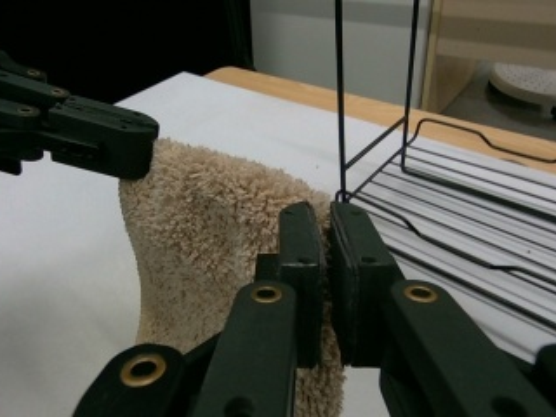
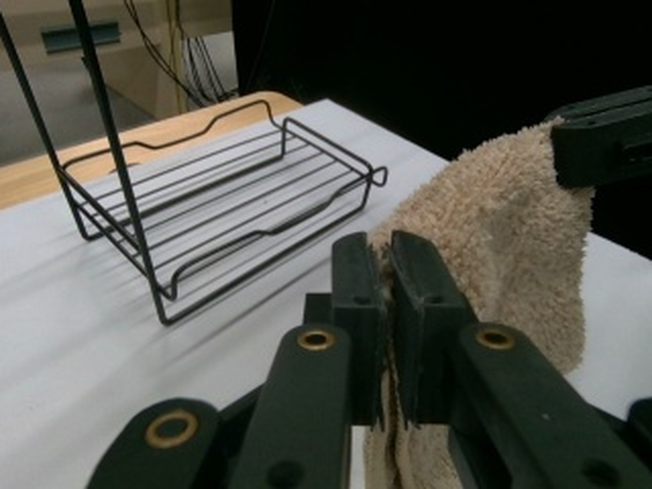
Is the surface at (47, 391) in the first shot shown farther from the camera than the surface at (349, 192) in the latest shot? no
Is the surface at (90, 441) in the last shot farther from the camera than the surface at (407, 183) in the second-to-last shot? no
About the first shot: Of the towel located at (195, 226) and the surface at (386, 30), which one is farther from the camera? surface at (386, 30)
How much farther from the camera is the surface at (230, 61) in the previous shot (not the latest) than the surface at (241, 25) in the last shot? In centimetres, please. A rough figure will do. 50
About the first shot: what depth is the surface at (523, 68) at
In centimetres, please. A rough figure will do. 169
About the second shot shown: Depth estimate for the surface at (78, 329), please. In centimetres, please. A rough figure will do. 27
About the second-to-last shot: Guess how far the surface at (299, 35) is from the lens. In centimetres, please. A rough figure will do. 175
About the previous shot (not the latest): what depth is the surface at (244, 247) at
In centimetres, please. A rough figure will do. 13
